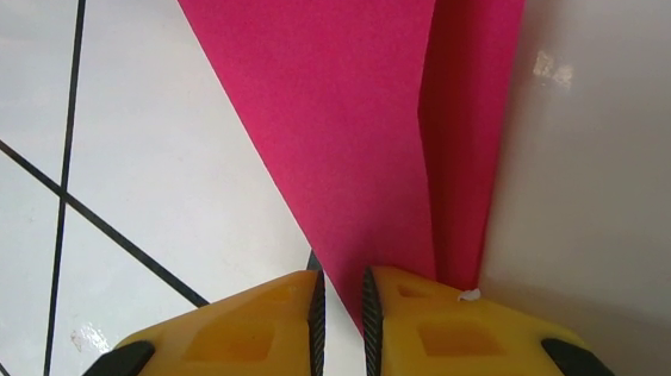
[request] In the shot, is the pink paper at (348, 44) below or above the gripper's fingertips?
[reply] above
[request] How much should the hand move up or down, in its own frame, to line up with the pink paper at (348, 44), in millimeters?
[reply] up by 45 millimeters
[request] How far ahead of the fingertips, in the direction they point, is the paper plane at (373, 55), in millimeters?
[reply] 15 millimeters
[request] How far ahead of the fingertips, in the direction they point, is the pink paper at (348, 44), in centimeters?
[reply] 1.8 centimeters
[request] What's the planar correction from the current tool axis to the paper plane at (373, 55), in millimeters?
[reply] right by 5 millimeters; up by 44 millimeters
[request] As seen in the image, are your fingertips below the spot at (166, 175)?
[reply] yes
